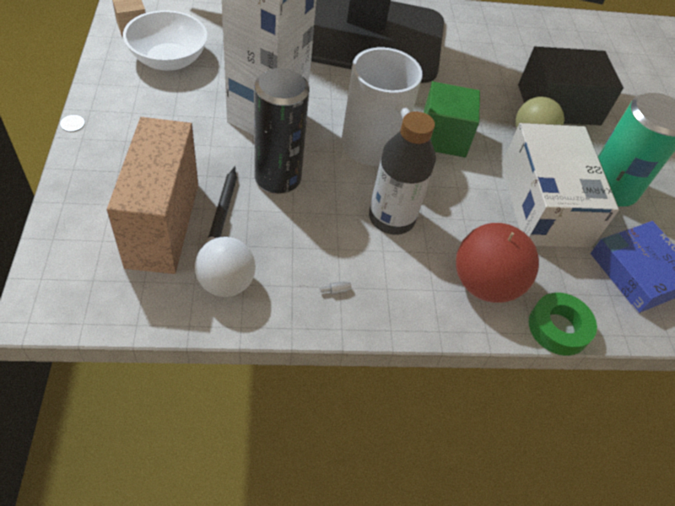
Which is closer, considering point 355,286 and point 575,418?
point 355,286

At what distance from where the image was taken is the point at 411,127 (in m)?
0.58

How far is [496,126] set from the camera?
801 mm

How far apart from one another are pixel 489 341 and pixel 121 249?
36.3cm

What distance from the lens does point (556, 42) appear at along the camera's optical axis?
3.042 feet

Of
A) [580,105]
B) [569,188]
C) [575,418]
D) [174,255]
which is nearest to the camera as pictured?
[174,255]

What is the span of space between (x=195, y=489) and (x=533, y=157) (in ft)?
3.36

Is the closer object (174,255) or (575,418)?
(174,255)

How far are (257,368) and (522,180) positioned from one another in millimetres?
970

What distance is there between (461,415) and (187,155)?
109.5 cm

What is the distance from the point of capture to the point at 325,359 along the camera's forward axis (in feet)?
1.96

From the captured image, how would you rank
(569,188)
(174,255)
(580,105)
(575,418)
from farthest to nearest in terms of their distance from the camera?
(575,418) → (580,105) → (569,188) → (174,255)

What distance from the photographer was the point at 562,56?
0.80m

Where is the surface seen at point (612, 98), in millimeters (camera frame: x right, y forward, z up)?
(346, 786, 195)

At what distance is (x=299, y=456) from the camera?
4.557 feet

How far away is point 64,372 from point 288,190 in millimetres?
1014

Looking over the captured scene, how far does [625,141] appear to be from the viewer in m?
0.67

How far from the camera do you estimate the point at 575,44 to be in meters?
0.93

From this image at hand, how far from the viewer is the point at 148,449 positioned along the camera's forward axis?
1.36m

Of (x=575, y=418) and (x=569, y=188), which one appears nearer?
(x=569, y=188)

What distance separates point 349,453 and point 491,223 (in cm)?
93.3

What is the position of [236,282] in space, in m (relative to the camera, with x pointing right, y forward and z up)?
(-0.092, 0.573, -0.027)

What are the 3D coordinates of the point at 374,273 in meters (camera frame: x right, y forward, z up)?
(0.038, 0.643, -0.021)
